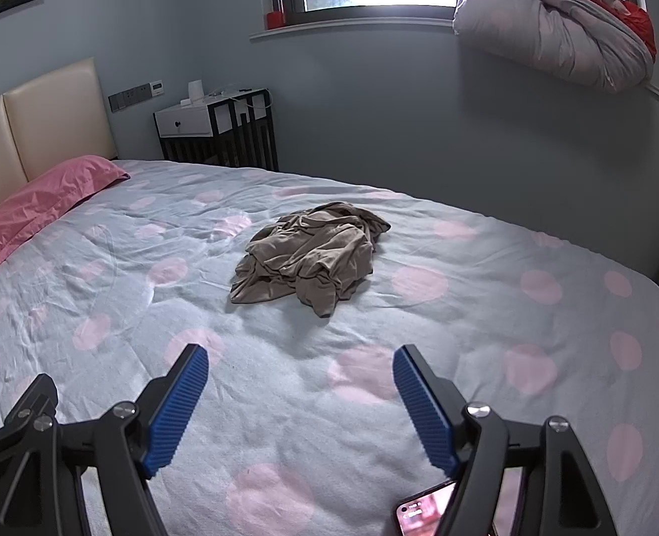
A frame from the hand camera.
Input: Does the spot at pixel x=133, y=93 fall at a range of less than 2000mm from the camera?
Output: yes
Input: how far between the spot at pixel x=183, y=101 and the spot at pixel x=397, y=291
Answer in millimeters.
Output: approximately 1437mm
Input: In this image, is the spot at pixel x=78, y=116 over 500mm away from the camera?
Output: yes
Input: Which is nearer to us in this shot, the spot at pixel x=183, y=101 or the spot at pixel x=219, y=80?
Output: the spot at pixel x=183, y=101
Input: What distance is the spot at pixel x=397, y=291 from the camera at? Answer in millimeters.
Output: approximately 372mm
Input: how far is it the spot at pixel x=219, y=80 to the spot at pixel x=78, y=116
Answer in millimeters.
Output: approximately 824mm
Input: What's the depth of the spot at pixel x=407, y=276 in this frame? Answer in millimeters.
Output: approximately 393mm
